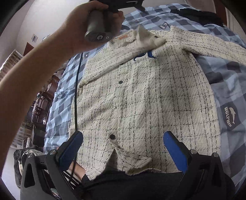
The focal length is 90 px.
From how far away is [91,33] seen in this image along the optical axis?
0.085 meters

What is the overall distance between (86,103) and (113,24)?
1.043 ft

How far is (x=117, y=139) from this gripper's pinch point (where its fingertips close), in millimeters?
139

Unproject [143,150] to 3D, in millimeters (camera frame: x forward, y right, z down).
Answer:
(206, 50, 109)

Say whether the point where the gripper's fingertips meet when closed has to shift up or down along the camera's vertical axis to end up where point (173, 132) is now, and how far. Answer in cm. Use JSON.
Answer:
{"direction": "down", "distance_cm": 2.8}

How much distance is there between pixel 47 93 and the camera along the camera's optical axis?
6.586ft

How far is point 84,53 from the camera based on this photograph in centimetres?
70.8

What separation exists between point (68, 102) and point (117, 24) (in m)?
0.499

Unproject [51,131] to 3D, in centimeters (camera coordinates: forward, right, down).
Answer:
(49.0, -48.5, 18.1)

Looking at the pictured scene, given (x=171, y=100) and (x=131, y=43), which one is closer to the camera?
(x=171, y=100)

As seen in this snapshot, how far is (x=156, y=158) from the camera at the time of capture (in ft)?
0.601

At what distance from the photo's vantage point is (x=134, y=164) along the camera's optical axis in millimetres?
190

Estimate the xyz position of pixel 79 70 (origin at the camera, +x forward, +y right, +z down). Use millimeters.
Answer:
(589, -305, -246)

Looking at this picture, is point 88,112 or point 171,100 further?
point 88,112

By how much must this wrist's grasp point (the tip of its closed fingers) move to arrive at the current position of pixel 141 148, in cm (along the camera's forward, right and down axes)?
(8.0, 4.4, 6.8)

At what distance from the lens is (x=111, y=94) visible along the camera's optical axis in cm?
33.3

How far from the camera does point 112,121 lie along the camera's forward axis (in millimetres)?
279

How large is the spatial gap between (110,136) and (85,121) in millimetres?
126

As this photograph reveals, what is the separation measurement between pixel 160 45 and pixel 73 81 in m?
0.555

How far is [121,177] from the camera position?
0.153 metres

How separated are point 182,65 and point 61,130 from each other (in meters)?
0.610

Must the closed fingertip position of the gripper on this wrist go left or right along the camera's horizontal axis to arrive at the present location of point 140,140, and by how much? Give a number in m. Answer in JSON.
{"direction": "right", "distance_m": 0.041}

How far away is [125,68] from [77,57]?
678 mm

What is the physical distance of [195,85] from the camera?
0.196 metres

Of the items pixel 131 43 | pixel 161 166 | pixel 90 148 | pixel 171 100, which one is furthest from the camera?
pixel 131 43

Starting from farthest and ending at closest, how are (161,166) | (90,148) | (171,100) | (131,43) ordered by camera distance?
(131,43), (90,148), (171,100), (161,166)
